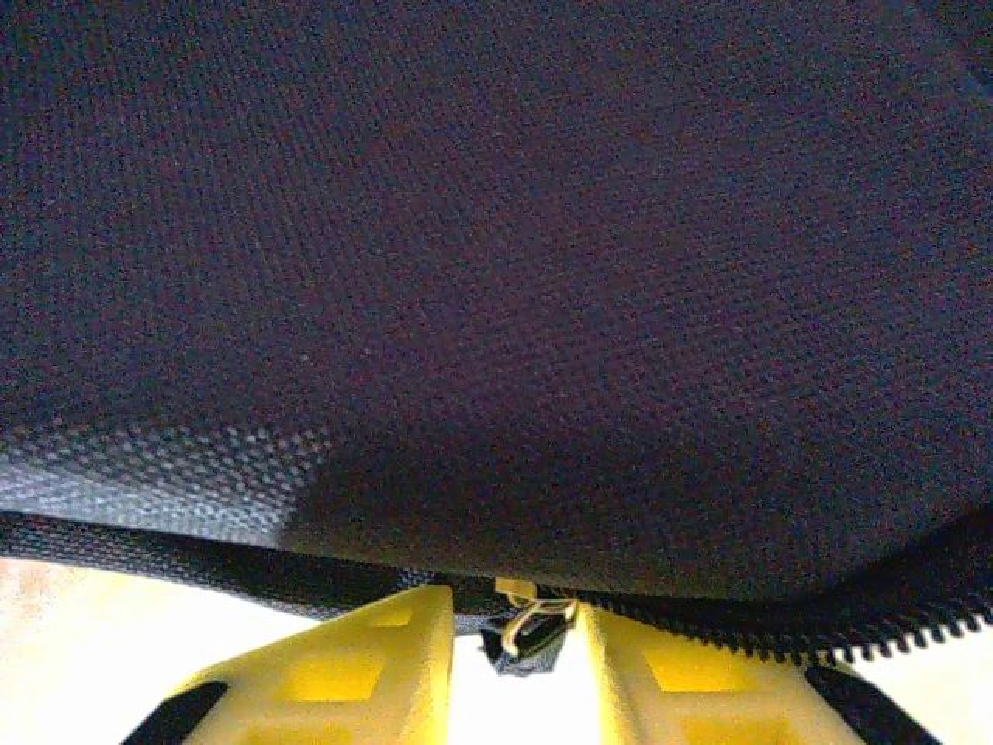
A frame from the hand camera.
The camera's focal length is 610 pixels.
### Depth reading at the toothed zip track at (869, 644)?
62mm

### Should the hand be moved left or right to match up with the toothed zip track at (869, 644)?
right

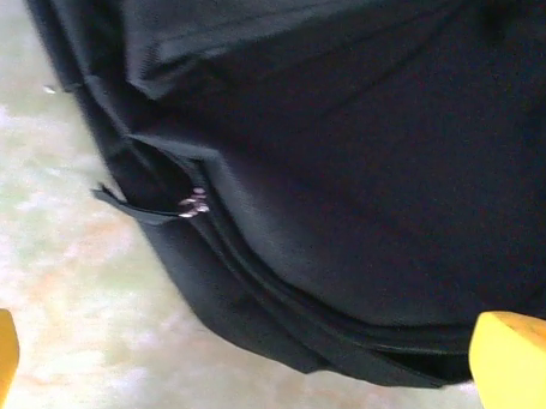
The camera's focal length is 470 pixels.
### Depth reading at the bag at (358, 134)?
266mm

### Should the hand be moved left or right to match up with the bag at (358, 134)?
right

